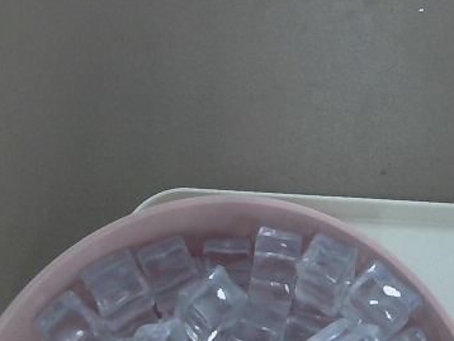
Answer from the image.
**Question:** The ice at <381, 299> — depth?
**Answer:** 235mm

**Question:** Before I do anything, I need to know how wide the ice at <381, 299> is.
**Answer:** 25mm

